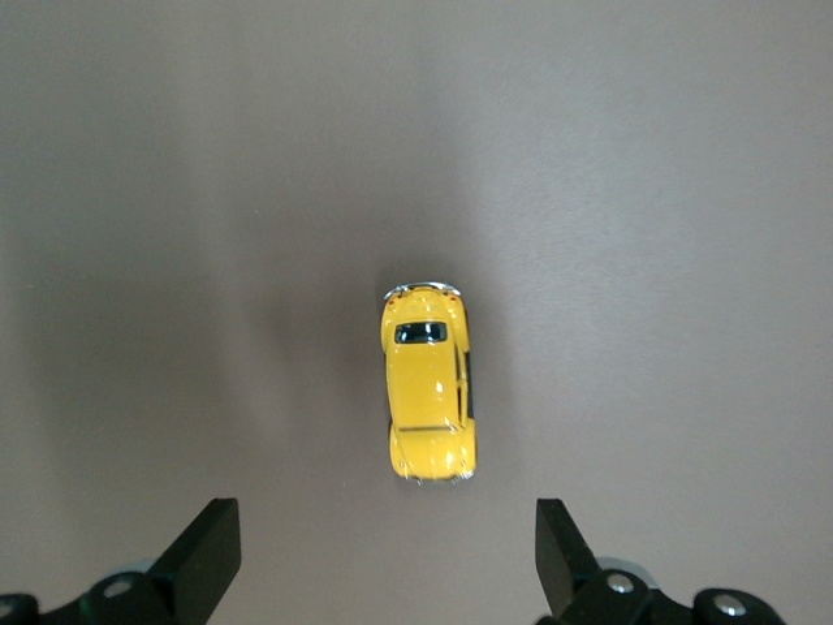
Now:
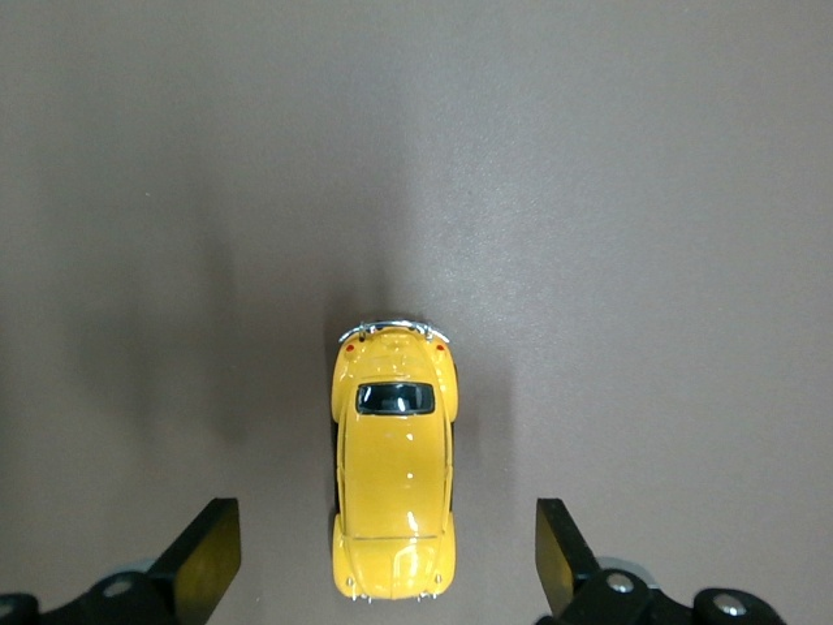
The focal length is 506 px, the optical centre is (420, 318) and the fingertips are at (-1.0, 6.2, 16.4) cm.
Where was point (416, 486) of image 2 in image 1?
[438, 392]
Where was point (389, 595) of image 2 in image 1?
[431, 475]
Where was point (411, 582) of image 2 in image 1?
[444, 464]
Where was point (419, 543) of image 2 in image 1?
[446, 435]
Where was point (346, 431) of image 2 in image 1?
[390, 358]
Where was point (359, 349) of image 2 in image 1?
[398, 303]
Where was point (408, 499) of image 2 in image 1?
[433, 401]
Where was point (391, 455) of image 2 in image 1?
[419, 371]
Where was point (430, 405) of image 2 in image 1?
[444, 336]
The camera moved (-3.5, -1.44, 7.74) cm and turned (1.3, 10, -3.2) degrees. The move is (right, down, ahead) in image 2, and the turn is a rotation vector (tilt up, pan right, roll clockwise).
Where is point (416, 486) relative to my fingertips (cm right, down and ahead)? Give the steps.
Match in image 1: (438, 392)
Lens distortion: small
Corrected for the turn = (438, 392) rotated by (-1.3, -10, 3.2) degrees = (345, 403)
Shift in y = 403 − 486 = -83 px
Pixels from centre = 403 − 318 = 85 px
Depth = (focal length × move down − pixels from centre × move ahead) ÷ shift = (506 × (-1.44) − 85 × 7.74) ÷ (-83) = (-728.64 − 657.9) ÷ (-83) = -1386.54 ÷ (-83) = 16.7 cm
Right of the camera = (x − centre x) × depth ÷ focal length = (416 − 420) × 16.7 ÷ 506 = -0.1 cm
Down from the camera = (y − centre y) × depth ÷ focal length = (486 − 318) × 16.7 ÷ 506 = 5.5 cm
Offset = (right, down, depth) − fingertips = (-0.1, 5.5, 16.7) − (-1.0, 6.2, 16.4) = (0.9, -0.7, 0.3) cm
Between the fingers? yes
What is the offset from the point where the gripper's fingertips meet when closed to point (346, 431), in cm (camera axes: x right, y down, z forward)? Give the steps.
Match in image 1: (390, 358)
Lens distortion: small
Corrected for the turn = (390, 358) rotated by (-1.3, -10, 3.2) degrees = (297, 367)
Shift in y = 367 − 431 = -64 px
Pixels from centre = 367 − 318 = 49 px
Depth = (focal length × move down − pixels from centre × move ahead) ÷ shift = (506 × (-1.44) − 49 × 7.74) ÷ (-64) = (-728.64 − 379.26) ÷ (-64) = -1107.9 ÷ (-64) = 17.3 cm
Right of the camera = (x − centre x) × depth ÷ focal length = (346 − 420) × 17.3 ÷ 506 = -2.5 cm
Down from the camera = (y − centre y) × depth ÷ focal length = (431 − 318) × 17.3 ÷ 506 = 3.9 cm
Offset = (right, down, depth) − fingertips = (-2.5, 3.9, 17.3) − (-1.0, 6.2, 16.4) = (-1.5, -2.3, 0.9) cm
Between the fingers? no
